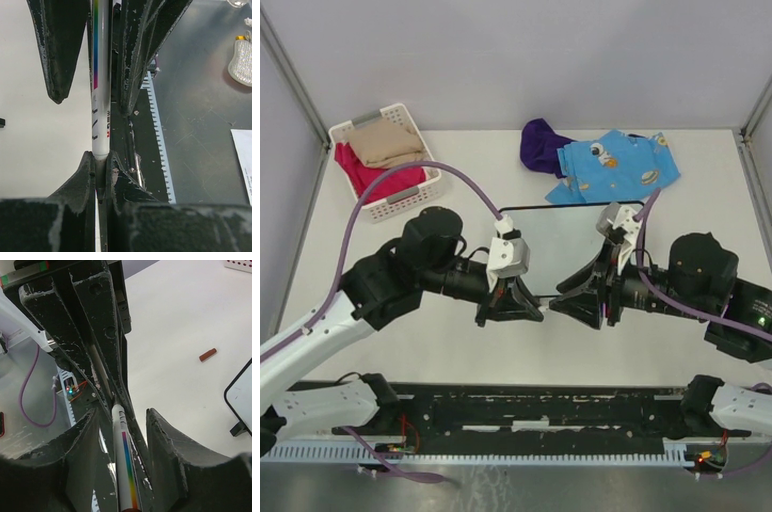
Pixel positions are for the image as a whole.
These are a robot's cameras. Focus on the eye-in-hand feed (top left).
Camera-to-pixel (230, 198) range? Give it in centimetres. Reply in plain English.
The depth is 47.5 centimeters.
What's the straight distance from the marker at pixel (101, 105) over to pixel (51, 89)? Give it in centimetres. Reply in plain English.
Estimated: 2.7 centimeters.
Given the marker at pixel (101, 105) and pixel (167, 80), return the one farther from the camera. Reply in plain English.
Probably pixel (167, 80).
